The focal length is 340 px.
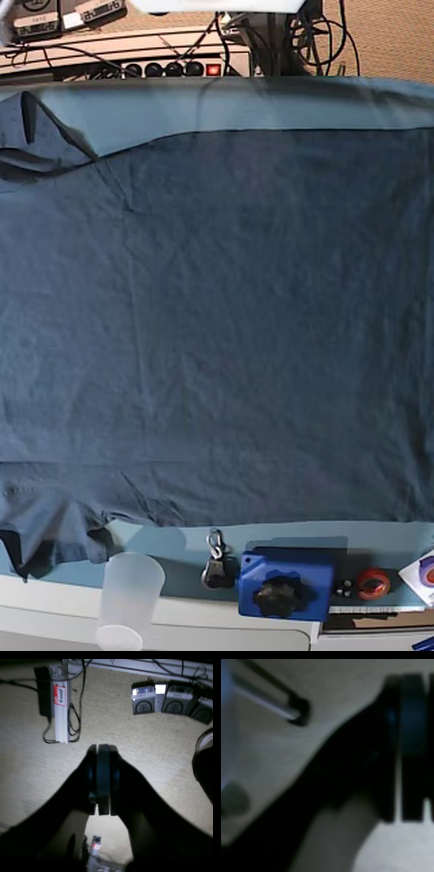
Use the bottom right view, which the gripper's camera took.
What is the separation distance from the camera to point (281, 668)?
3.238 ft

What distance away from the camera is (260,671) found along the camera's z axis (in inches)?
40.04

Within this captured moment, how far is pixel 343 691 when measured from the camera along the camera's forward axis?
949 millimetres

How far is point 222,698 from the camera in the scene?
1.672 feet

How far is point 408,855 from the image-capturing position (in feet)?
3.736

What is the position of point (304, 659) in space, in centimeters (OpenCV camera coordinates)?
(-6.1, -28.9, 94.9)

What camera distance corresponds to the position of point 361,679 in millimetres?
912

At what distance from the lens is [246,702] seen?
3.533ft

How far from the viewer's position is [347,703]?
961 millimetres

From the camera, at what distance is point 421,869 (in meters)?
1.151
